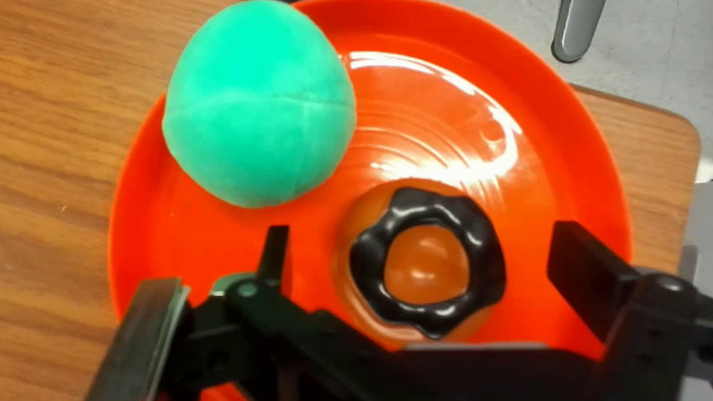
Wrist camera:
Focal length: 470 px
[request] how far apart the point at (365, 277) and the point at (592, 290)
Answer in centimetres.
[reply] About 7.4 centimetres, straight-line.
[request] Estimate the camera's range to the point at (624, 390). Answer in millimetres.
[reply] Roughly 76 millimetres from the viewpoint.
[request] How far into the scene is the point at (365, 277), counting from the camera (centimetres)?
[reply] I'd say 17.6 centimetres.
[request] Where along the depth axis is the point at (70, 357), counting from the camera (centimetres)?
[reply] Estimated at 19.3 centimetres.
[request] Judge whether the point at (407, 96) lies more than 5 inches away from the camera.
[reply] Yes.
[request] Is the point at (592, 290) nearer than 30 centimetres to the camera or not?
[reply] Yes.
